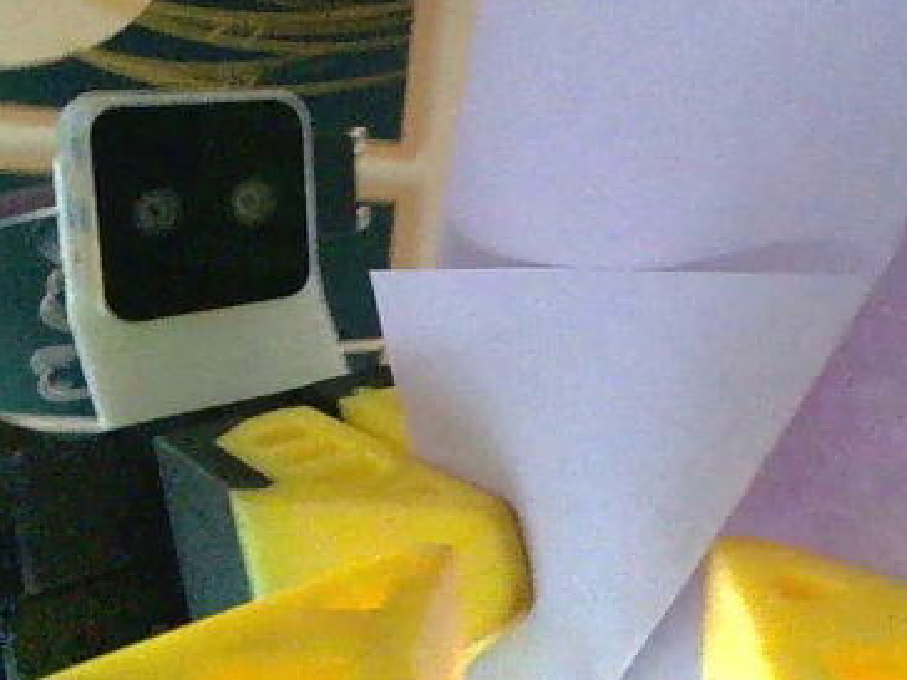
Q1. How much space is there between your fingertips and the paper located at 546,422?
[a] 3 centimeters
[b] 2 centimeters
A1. a

